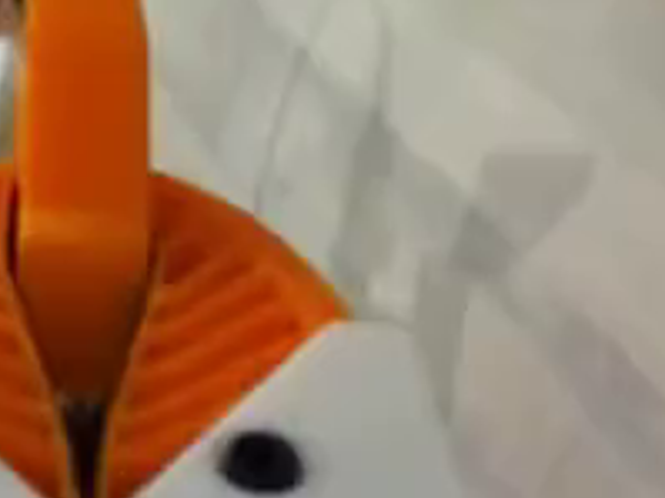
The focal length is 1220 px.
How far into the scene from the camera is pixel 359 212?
0.510 metres

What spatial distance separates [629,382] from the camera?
0.366m

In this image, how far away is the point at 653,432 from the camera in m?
0.356

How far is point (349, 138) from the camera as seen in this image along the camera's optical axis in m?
0.528

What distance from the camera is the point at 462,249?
446mm

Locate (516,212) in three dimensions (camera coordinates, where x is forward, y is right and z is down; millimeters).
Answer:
(423, 58, -13)

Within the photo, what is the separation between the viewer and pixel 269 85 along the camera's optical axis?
0.608m

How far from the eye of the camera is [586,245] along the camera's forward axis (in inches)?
15.40

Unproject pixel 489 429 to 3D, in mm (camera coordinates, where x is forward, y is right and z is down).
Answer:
(418, 47, 56)

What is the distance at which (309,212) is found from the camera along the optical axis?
54.8 cm

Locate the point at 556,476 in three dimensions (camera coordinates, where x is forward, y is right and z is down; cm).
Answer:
(38.6, 6.2, 6.5)

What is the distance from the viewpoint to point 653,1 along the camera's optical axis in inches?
15.03
